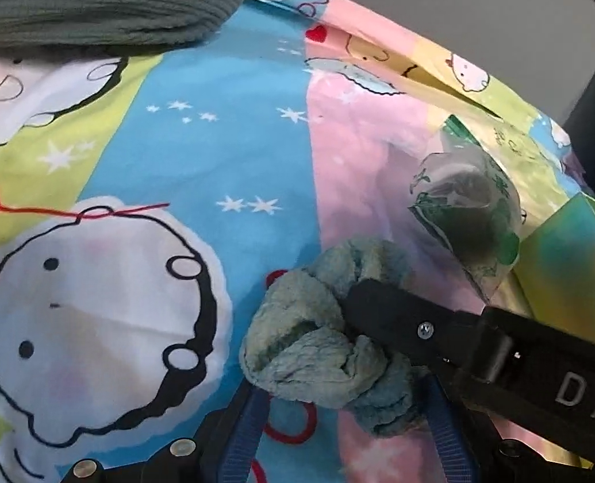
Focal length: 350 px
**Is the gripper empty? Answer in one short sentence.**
No, it is holding a crumpled grey-green item.

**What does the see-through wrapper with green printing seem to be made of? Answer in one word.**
Plastic

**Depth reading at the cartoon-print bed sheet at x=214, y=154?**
186 mm

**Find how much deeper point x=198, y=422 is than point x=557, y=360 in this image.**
58 mm

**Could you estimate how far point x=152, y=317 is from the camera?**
120 mm

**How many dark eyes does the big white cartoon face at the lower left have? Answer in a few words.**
Two eyes.

